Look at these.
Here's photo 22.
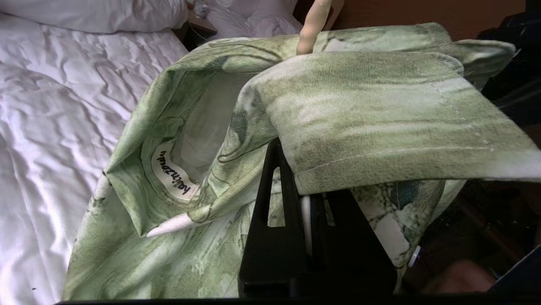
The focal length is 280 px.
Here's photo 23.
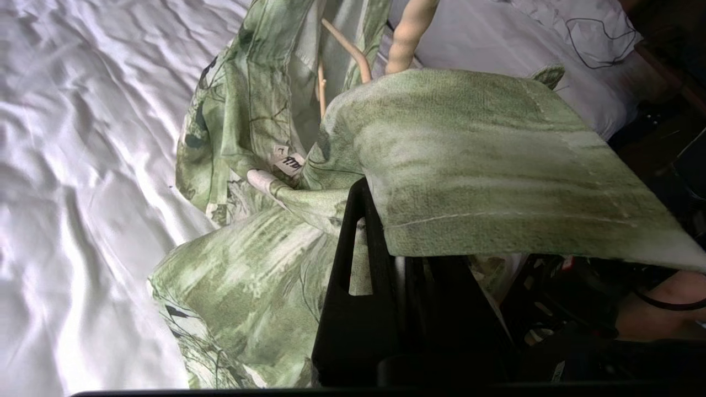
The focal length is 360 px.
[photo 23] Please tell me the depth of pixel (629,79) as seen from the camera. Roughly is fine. 121 cm.
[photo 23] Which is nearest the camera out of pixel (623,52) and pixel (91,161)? Pixel (91,161).
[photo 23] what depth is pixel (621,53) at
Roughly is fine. 120 cm.
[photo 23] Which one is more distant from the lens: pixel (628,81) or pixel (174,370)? Pixel (628,81).
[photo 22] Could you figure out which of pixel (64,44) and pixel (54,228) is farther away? Pixel (64,44).
